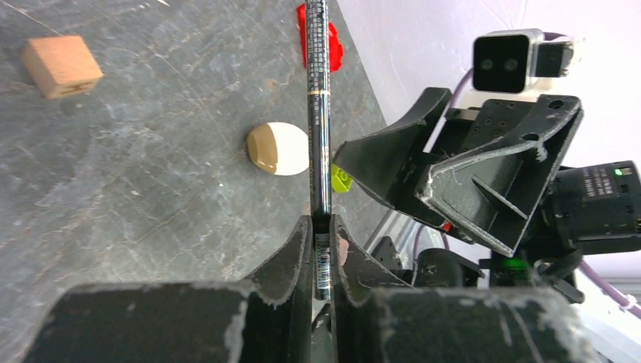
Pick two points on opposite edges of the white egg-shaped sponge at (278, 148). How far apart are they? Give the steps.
True span ≈ 6.0 cm
Edges: (278, 122), (278, 175)
Apparent span = 175 − 122 = 53 px
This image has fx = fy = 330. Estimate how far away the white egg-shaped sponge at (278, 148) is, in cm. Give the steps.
Depth = focal length × true span ÷ apparent span = 330 × 6.0 ÷ 53 = 37.4 cm
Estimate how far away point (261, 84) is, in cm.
39.1
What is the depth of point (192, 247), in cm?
28.8
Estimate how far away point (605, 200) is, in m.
0.23
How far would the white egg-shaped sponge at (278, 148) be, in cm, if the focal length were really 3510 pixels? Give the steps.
Depth = focal length × true span ÷ apparent span = 3510 × 6.0 ÷ 53 = 397.4 cm
